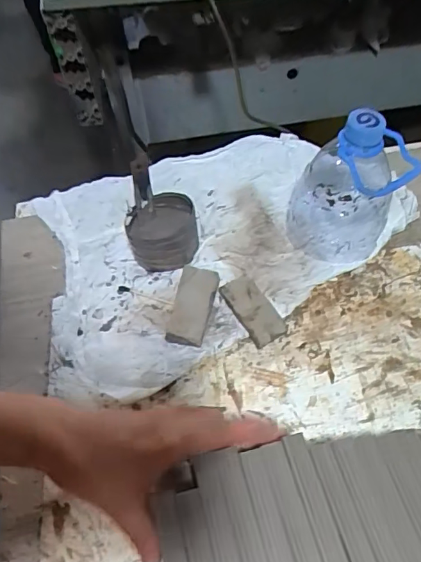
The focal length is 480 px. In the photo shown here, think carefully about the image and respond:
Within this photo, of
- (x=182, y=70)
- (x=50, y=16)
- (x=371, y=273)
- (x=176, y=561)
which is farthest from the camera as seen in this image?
(x=182, y=70)

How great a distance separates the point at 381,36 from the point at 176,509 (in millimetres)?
1392

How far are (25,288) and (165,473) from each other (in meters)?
0.262

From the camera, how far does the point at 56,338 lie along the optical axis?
44.0 centimetres

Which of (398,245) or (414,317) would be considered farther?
(398,245)

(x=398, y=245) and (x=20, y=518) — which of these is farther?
(x=398, y=245)

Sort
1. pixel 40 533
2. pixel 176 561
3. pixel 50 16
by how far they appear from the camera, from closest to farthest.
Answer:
pixel 176 561 < pixel 40 533 < pixel 50 16

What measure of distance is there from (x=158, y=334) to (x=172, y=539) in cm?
18.1

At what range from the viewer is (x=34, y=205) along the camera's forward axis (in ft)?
1.832

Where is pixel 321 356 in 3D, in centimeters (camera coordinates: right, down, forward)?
(9.8, 6.7, 41.0)

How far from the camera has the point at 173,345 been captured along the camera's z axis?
16.55 inches

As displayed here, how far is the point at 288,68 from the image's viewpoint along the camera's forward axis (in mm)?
1393

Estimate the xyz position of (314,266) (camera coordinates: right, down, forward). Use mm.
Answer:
(102, -14, 457)

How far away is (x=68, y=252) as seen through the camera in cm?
50.4

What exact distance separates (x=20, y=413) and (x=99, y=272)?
0.627 ft

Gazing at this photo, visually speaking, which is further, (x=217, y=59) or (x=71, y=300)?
(x=217, y=59)

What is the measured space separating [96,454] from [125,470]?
21mm

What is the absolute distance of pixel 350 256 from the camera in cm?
46.7

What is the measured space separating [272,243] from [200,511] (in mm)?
270

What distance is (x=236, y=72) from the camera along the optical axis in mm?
1404

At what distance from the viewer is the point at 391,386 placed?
0.388 meters

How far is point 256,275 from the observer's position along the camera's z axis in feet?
1.486

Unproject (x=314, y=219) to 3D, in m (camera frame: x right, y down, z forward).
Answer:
(0.106, -0.062, 0.480)
